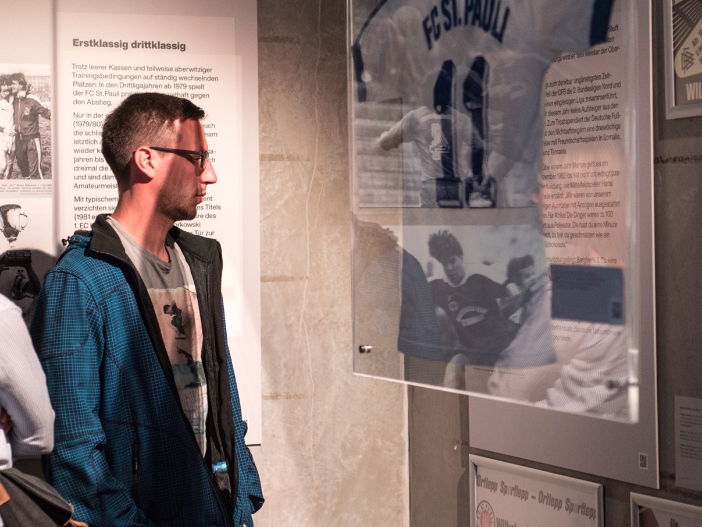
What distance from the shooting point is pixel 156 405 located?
2.27 meters

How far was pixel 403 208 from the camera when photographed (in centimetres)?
214

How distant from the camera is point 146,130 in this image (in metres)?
2.43

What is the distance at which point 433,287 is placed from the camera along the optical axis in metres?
2.09

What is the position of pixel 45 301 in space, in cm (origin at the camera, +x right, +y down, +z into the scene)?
(-76, 9, 224)

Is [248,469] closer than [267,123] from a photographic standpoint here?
Yes

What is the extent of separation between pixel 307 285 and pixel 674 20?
59.3 inches

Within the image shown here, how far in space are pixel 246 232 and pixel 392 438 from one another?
3.09 ft

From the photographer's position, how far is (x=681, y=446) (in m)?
2.34

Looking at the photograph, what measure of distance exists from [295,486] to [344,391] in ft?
1.22

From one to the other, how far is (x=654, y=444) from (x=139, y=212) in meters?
1.51

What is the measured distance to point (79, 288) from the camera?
2213mm

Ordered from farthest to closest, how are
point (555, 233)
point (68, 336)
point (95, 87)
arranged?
point (95, 87)
point (68, 336)
point (555, 233)

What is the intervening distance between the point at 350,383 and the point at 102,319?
1245mm

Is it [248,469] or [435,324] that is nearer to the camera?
[435,324]

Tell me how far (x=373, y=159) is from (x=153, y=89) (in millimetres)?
1099

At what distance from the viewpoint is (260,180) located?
10.3ft

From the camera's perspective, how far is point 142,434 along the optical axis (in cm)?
226

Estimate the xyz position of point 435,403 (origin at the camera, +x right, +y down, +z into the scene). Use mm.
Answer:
(300, 497, 3217)

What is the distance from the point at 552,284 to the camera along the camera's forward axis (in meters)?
1.81

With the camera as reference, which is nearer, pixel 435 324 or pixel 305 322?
pixel 435 324

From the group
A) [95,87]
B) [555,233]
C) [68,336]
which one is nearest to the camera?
[555,233]

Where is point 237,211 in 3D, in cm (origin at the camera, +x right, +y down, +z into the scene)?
(-39, -18, 309)
